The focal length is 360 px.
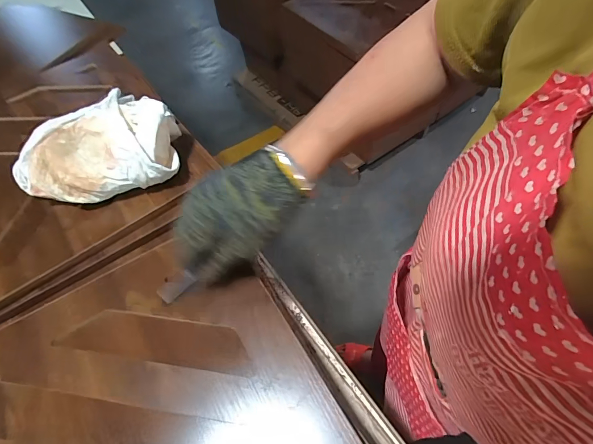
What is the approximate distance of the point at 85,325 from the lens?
1.198 feet

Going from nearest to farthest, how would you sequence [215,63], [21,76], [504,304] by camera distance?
[504,304]
[21,76]
[215,63]

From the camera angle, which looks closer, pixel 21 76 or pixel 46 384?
pixel 46 384

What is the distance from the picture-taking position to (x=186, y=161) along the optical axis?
486 mm

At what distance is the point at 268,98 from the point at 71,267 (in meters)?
1.751

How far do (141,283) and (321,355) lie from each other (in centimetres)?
20.4

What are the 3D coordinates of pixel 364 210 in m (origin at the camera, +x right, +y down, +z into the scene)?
(0.300, -0.048, 1.560)

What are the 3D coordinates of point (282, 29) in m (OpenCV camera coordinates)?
(-0.052, -0.782, 1.492)

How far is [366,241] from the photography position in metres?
1.530

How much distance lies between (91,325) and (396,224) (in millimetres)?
1377

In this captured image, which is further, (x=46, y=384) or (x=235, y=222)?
(x=46, y=384)

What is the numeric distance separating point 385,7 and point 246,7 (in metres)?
0.531

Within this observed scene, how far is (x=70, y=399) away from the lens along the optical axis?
12.76 inches

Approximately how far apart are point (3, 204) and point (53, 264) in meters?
0.141

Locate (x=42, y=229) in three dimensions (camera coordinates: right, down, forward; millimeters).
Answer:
(-309, 9, 464)

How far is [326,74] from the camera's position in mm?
1448

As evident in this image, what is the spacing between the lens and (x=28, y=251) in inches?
17.47

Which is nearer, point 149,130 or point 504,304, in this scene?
point 504,304

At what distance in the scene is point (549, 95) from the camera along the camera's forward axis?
174mm

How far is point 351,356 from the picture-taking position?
1.205 metres

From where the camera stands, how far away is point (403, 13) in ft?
4.471

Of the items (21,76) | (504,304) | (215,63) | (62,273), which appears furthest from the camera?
(215,63)

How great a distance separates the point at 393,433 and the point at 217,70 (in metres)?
2.550
